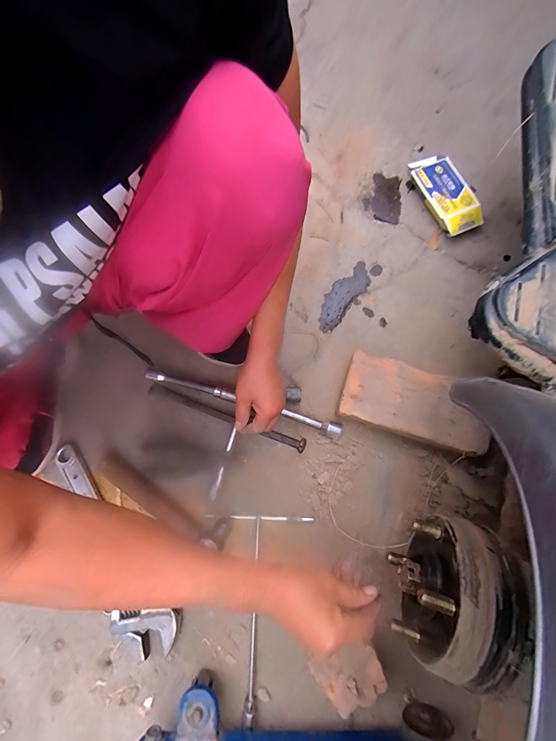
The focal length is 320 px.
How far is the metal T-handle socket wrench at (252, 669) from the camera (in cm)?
49.1
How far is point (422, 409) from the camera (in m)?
0.520
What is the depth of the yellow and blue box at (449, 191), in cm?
65.9
